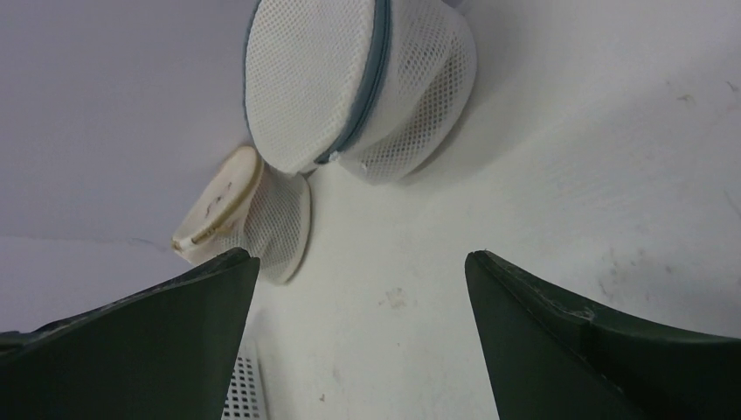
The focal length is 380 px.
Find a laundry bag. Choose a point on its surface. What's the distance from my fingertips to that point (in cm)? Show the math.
Where the fingertips would meet: at (359, 256), depth ≈ 14.9 cm
Laundry bag: at (361, 65), depth ≈ 20.1 cm
Forward = object depth − fingertip depth = 20.1 − 14.9 = 5.2 cm
Right of the fingertips ≈ 0.0 cm
Down from the fingertips ≈ -9.5 cm
Total distance = √(forward² + right² + down²) = √(5.2² + 0.0² + (-9.5)²) = 10.8 cm
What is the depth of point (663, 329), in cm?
6.9
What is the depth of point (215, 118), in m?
0.466
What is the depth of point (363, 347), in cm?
35.2
